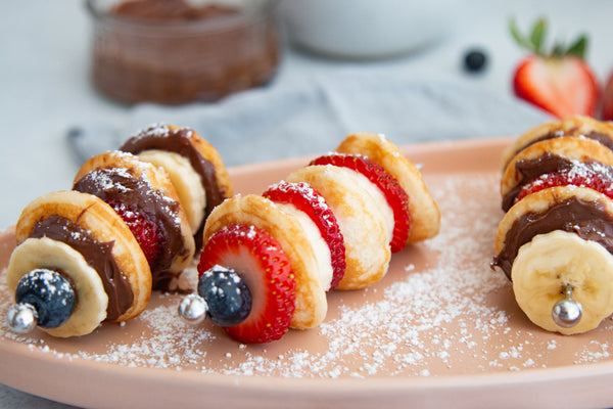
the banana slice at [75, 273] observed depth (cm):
32.2
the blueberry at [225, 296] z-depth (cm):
31.8
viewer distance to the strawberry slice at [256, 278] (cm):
32.3
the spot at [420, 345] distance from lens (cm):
33.9
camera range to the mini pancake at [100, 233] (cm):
32.4
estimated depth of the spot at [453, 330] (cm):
34.6
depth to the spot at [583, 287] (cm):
33.6
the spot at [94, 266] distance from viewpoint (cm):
32.4
